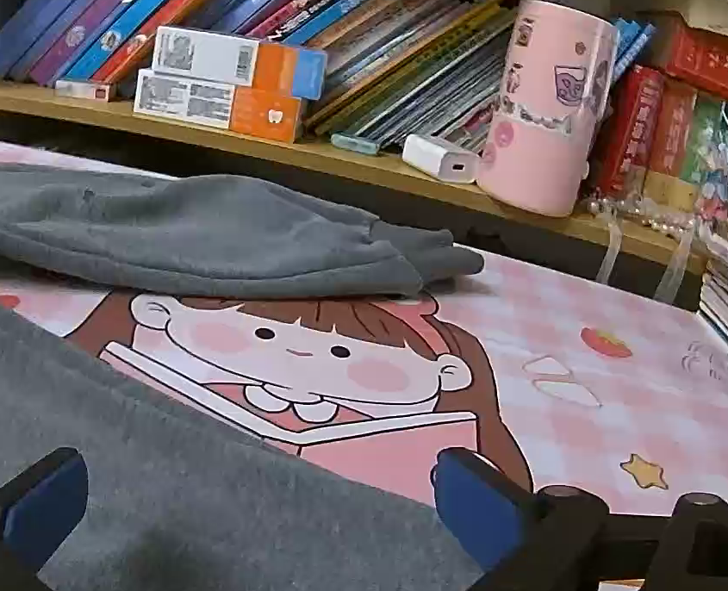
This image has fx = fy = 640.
- Does the pink cup seen at <547, 109> appear closer to the camera than the sleeve seen at <151, 239> in this picture?
[A] Yes
[B] No
- [B]
- Who's farther from the camera here, point <347, 420> or the pink mat seen at <625, 351>?
[A] the pink mat seen at <625, 351>
[B] point <347, 420>
- [A]
- Does the bookshelf seen at <283, 154> fall at a range of less than 42 inches from the camera?
[A] No
[B] Yes
- [B]
- Depth estimate for point <578, 402>, please.
[A] 23.0 inches
[B] 6.7 inches
[C] 42.8 inches
[D] 12.4 inches
- [D]
- Estimate, in the real 3D scene, the distance from the pink cup seen at <547, 109> to the bookshelf seen at <283, 154>.
[A] 4.7 inches
[B] 2.6 inches
[C] 8.4 inches
[D] 1.4 inches
- [C]
- Depth of point <132, 225> from the viewer?
[A] 14.5 inches
[B] 3.1 inches
[C] 6.7 inches
[D] 1.5 inches
- [A]
- Point <725, 470> and point <58, 58>: which one is nearer to the camera?
[A] point <58, 58>
[B] point <725, 470>
- [B]
